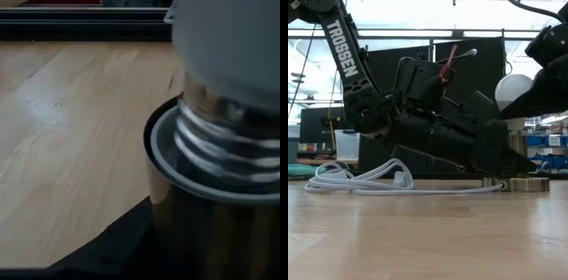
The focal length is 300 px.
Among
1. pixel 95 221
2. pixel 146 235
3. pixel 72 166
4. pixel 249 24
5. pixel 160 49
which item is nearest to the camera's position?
pixel 249 24

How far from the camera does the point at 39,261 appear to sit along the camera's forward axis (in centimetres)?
12.9

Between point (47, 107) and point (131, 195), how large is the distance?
119 mm

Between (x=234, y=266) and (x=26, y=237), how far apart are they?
0.348 ft

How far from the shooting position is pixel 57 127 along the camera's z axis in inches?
8.42

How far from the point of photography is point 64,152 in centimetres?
19.1

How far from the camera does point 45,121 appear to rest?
0.22 m

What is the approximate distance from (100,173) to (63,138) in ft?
0.15

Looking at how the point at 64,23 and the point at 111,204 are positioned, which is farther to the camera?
the point at 64,23

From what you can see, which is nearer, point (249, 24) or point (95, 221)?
point (249, 24)

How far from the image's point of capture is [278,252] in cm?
6.0

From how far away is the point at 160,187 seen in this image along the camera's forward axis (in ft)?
0.21

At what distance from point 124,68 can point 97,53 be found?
0.05 meters

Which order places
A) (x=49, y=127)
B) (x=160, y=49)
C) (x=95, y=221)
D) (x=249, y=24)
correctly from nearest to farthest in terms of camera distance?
(x=249, y=24)
(x=95, y=221)
(x=49, y=127)
(x=160, y=49)

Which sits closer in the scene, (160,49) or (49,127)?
(49,127)

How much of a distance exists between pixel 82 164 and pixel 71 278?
14.2cm

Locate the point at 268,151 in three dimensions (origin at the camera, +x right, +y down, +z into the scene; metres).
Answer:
(0.024, 0.002, 0.053)

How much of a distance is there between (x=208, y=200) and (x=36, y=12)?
410mm

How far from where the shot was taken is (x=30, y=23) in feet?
1.23

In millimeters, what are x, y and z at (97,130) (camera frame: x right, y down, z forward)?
(-26, -6, 205)

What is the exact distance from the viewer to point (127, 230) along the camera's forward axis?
73 mm

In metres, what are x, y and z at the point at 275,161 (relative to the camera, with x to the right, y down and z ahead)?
(0.026, 0.004, 0.055)

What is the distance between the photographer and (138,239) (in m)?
0.07
